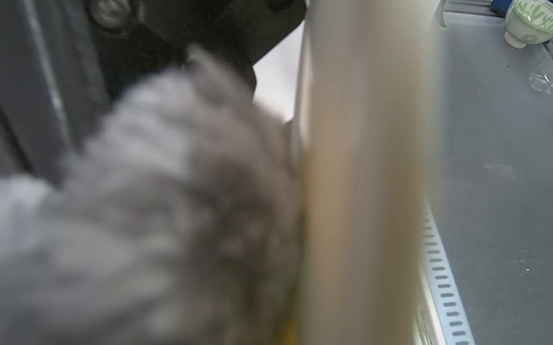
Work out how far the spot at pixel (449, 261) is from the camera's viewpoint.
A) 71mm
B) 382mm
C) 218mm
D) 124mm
B)
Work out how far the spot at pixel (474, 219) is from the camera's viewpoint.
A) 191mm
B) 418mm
B)
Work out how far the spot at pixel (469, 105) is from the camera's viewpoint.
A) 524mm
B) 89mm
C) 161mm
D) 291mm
A)
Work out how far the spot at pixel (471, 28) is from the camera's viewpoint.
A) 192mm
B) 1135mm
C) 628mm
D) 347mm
C)
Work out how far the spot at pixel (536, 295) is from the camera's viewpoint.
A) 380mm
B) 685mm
A)
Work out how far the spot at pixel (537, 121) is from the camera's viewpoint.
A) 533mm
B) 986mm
A)
